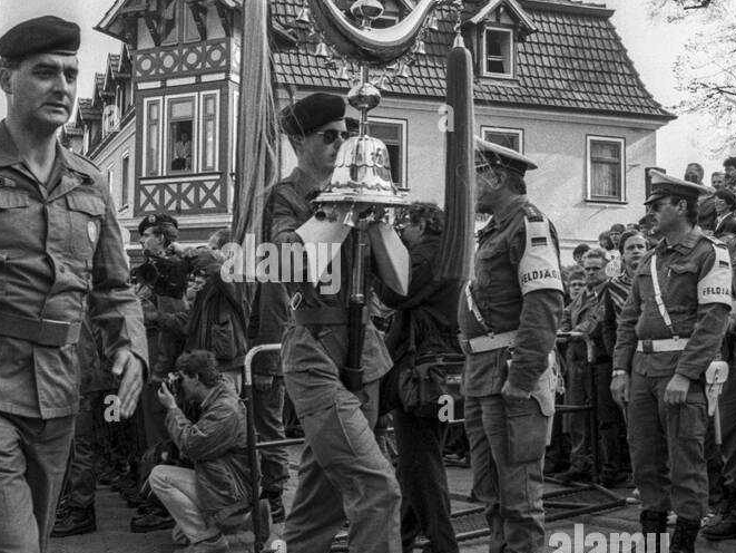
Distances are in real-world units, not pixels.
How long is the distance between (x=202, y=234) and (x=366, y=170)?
25809mm

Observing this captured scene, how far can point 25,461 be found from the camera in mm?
3466

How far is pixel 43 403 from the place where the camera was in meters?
3.42

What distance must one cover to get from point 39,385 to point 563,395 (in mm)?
8936

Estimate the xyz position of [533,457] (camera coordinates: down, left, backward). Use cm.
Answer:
(85, -77, -534)

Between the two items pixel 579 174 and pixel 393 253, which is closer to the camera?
pixel 393 253

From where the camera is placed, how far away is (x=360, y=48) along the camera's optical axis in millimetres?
5560

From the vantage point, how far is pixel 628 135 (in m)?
34.7

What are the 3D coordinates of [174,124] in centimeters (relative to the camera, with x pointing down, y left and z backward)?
(-427, 545, -3169)

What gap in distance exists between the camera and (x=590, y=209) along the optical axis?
34423 mm

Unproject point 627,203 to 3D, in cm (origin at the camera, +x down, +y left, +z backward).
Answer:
(-218, -775, -3483)

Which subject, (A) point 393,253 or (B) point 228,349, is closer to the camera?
(A) point 393,253

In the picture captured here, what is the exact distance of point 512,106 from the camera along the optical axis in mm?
33269

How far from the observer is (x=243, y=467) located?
24.6 ft

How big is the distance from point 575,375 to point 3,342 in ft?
28.4

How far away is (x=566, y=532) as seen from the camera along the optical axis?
7.81 meters

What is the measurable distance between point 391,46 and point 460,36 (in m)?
0.83

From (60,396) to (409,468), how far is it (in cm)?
330

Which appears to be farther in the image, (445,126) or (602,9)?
(602,9)

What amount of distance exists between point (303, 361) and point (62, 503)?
440cm

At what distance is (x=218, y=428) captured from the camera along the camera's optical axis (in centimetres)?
737

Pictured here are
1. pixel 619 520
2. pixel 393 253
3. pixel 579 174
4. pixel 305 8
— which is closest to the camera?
pixel 393 253

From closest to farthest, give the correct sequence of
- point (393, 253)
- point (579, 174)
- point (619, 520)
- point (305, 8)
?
1. point (393, 253)
2. point (305, 8)
3. point (619, 520)
4. point (579, 174)
